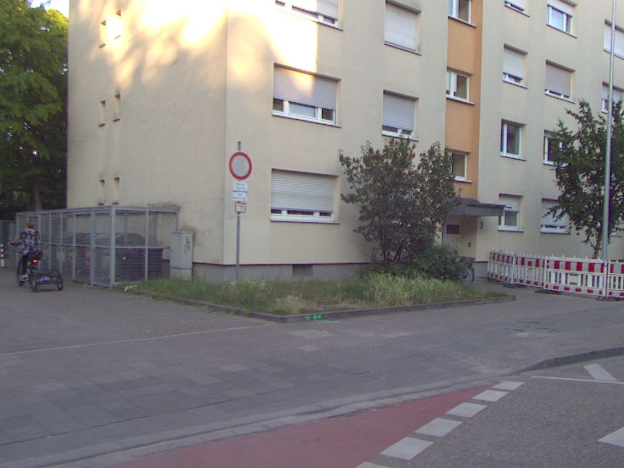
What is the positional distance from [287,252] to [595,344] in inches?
369

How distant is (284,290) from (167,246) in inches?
241

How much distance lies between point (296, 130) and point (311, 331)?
8631mm

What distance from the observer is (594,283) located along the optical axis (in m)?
21.0

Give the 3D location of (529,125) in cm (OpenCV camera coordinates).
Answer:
(863, -415, 2462)

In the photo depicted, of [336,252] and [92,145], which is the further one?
[92,145]

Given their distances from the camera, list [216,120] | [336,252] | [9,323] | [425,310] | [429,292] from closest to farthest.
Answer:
[9,323] < [425,310] < [429,292] < [216,120] < [336,252]

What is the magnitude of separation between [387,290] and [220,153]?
5.80m

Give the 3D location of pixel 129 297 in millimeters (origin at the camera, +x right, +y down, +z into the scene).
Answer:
(-4187, 1407, 14045)

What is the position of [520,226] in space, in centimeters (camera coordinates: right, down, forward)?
(834, -30, 2470)

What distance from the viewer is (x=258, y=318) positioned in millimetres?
10758

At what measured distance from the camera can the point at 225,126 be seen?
1582 cm

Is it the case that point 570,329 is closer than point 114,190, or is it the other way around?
point 570,329

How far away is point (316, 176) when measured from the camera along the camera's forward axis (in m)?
17.9

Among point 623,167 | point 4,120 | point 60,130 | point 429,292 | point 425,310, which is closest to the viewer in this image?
point 425,310

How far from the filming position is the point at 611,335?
1031 centimetres

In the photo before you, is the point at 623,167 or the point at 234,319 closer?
the point at 234,319

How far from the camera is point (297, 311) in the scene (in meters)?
11.1

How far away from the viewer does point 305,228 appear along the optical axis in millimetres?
17424

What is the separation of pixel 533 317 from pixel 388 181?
5684 millimetres

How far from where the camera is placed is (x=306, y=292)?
529 inches

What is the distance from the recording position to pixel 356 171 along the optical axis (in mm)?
17484

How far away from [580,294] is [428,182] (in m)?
6.04
